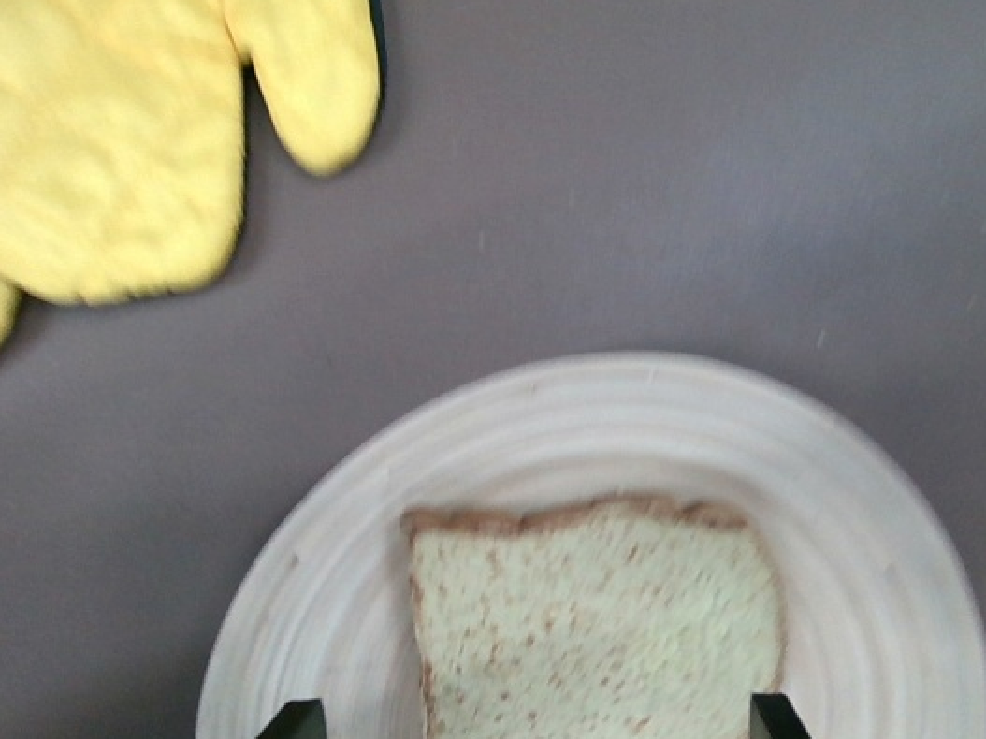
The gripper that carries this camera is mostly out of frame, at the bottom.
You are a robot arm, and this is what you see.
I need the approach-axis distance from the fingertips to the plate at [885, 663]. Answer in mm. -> I'd say 127 mm.
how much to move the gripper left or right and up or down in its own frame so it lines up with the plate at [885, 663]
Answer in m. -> Move 0.134 m right and 0.044 m down.
